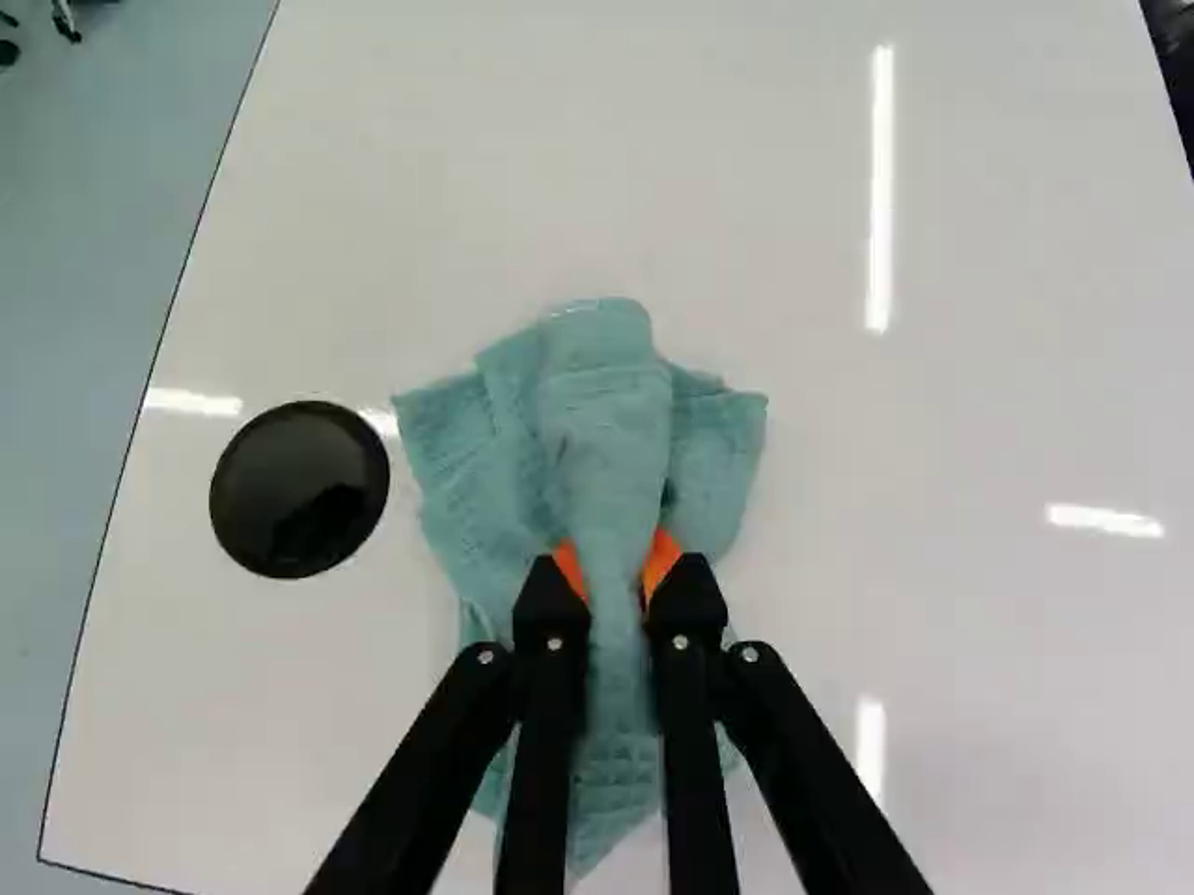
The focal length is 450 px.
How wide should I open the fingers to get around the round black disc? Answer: Roughly 9.2 cm
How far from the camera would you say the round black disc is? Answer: Roughly 22.1 cm
